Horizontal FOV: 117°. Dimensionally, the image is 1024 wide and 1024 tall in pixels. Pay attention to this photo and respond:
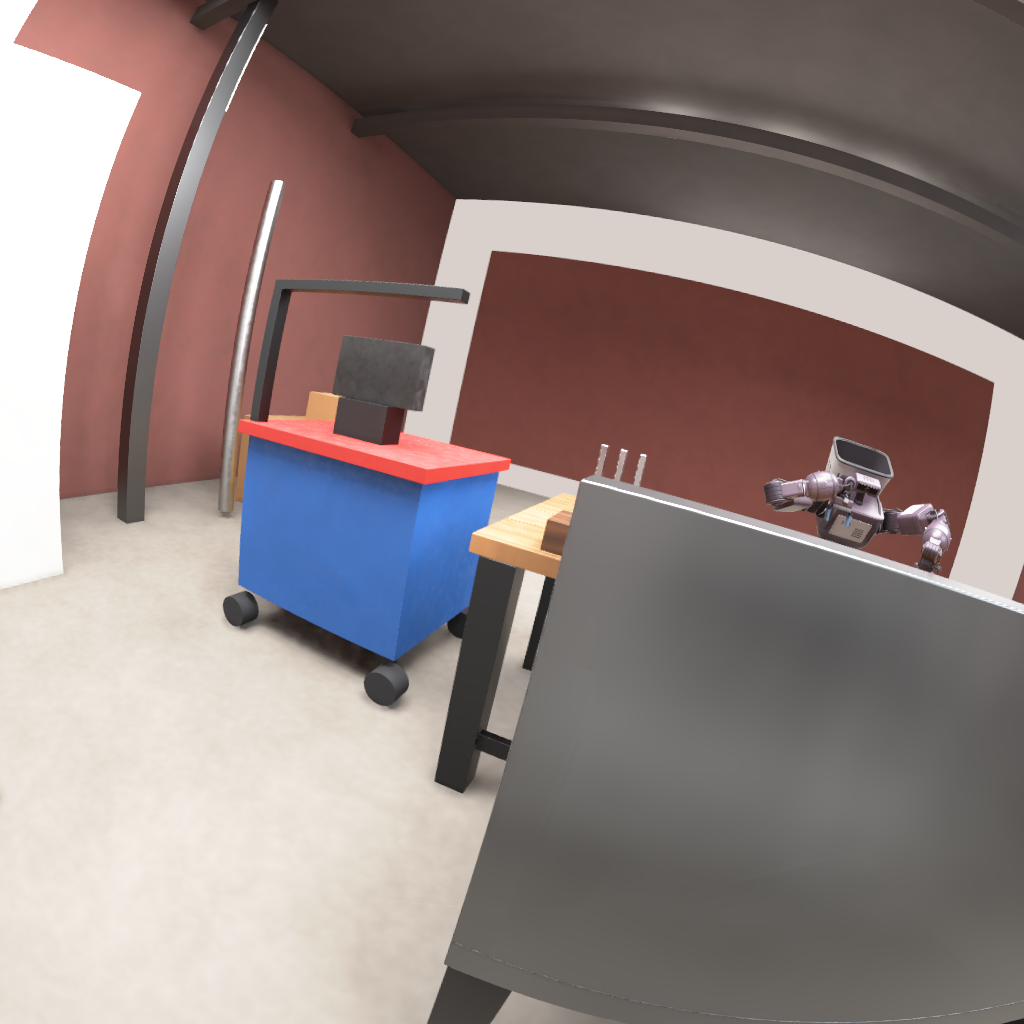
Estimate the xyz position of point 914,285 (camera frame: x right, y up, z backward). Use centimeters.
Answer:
(513.6, 289.0, -449.8)

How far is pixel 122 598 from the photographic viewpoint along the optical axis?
1.828m

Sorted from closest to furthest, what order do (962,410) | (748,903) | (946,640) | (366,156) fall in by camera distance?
(946,640)
(748,903)
(366,156)
(962,410)

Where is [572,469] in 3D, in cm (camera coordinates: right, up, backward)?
(113.8, 80.0, -939.0)

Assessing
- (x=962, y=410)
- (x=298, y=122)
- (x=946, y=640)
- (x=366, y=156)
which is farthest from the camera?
(x=962, y=410)

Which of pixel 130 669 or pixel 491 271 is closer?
pixel 130 669

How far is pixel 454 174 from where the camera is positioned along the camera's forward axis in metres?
5.524

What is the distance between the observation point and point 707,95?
9.224ft

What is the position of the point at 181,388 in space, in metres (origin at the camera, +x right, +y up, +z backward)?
(-2.746, 1.026, -3.467)

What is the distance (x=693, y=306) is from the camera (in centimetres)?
822.4

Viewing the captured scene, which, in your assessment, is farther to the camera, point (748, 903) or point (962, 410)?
point (962, 410)

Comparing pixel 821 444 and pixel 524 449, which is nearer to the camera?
pixel 821 444

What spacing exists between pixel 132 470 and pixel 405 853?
2850 millimetres

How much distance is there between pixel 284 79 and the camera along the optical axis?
9.885ft

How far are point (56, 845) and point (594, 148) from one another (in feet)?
20.124

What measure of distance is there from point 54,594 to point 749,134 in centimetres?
547.6

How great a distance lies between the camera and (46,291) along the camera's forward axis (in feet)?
4.469

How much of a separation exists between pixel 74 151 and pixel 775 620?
2777 millimetres

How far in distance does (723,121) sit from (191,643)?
16.873 ft

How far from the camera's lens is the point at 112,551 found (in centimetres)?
220.7

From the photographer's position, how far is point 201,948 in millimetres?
626

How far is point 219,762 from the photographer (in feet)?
3.926

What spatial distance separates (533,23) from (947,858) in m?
4.379
